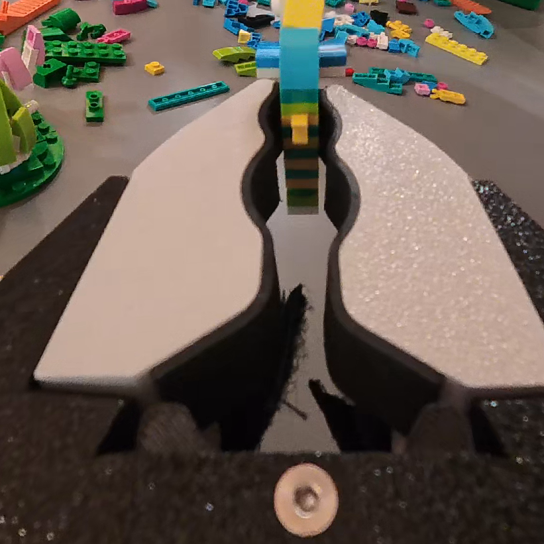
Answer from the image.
how far away is pixel (x=336, y=533) from the camera in this shot Answer: about 0.055 m
What's the camera's distance to the small striped brick assembly seen at (x=301, y=154)? Answer: about 0.117 m
Length of the straight line joining pixel (x=165, y=403) and the small striped brick assembly seen at (x=301, y=154)? Answer: about 0.065 m
How do pixel (x=39, y=144) and pixel (x=234, y=141) compare, which is closer to the camera? Answer: pixel (x=234, y=141)
Pixel (x=523, y=395) is how far from the camera? Answer: about 0.068 m
I'd like the distance from the camera to pixel (x=362, y=142). Answer: about 0.101 m
distance from camera to pixel (x=108, y=169)? Answer: about 0.240 m
Quick one: depth of pixel (x=165, y=403)? Answer: about 0.070 m
